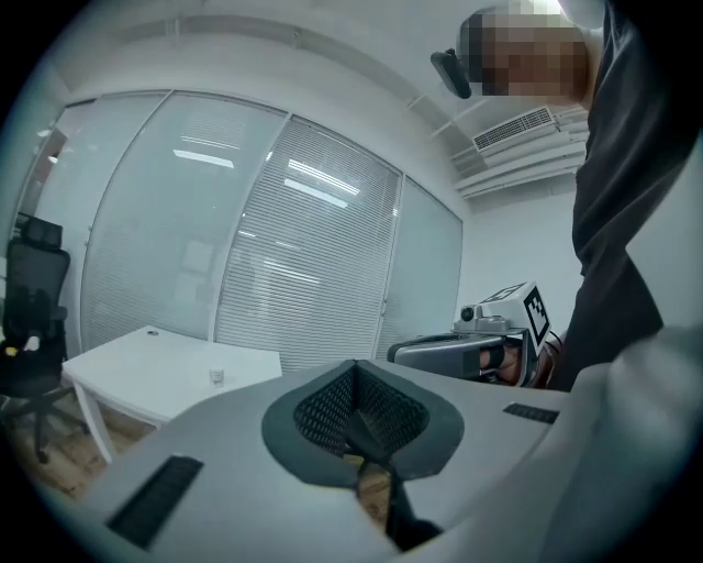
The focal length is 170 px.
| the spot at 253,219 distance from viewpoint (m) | 0.84 |
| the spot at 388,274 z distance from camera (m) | 1.25 |
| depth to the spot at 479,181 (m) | 1.52 |
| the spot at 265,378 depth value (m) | 0.58 |
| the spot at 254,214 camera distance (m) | 0.84 |
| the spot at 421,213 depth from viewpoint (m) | 1.44 |
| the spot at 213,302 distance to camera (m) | 0.73 |
